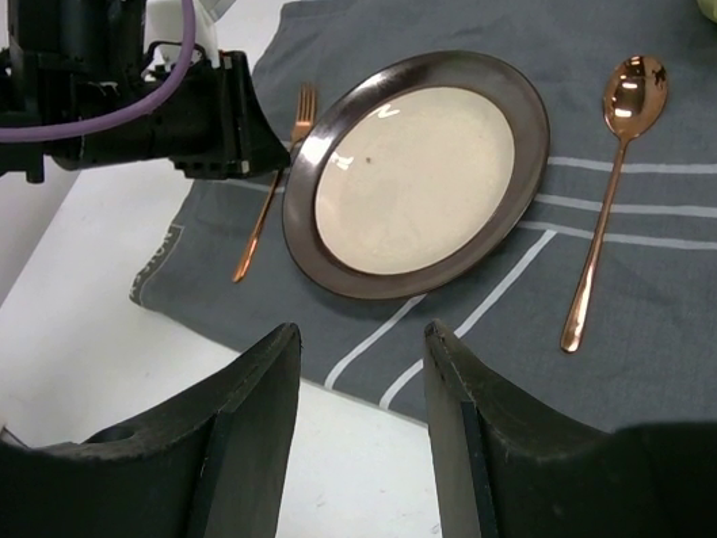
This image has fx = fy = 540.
The z-distance from the camera to the surface at (x=420, y=103) is 451 mm.
Depth comparison of the surface at (x=668, y=334) and the surface at (x=366, y=327): the farther is the surface at (x=366, y=327).
The depth of the surface at (x=460, y=8) is 481 mm.
The image puts the surface at (x=682, y=240) at a depth of 307 mm.
When the surface at (x=667, y=324) and the surface at (x=319, y=87) are compared by distance to the camera, the closer is the surface at (x=667, y=324).
